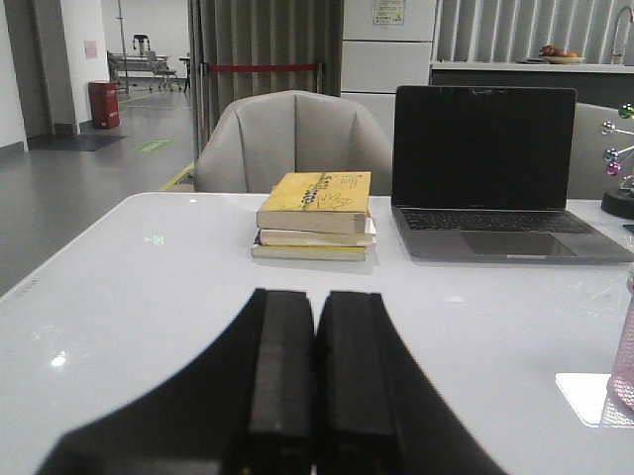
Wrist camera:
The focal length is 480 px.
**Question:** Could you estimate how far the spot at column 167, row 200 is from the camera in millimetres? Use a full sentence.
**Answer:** The camera's distance to the spot at column 167, row 200 comes out to 870 mm.

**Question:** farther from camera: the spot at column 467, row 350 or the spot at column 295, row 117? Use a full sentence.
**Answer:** Between the spot at column 467, row 350 and the spot at column 295, row 117, the object deeper in the scene is the spot at column 295, row 117.

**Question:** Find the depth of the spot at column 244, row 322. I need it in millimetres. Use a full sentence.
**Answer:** In camera coordinates, the spot at column 244, row 322 has a depth of 101 mm.

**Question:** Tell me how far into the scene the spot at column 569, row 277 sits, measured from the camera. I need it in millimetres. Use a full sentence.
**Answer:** The spot at column 569, row 277 is at a depth of 611 mm.

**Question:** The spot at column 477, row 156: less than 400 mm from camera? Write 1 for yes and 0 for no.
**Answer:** 0

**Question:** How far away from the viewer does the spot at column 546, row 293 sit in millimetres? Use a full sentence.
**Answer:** Along the camera's viewing axis, the spot at column 546, row 293 is 570 mm out.

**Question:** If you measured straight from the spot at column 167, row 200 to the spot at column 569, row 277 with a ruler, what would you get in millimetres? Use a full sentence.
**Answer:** The real-world distance between the spot at column 167, row 200 and the spot at column 569, row 277 is approximately 645 mm.

